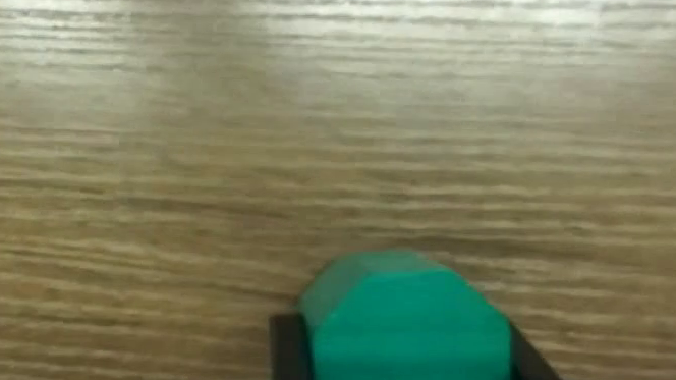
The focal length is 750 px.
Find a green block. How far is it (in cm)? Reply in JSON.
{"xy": [408, 328], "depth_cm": 15.6}
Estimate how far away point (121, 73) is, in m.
0.196
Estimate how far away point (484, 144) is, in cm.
19.7
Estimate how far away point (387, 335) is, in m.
0.156
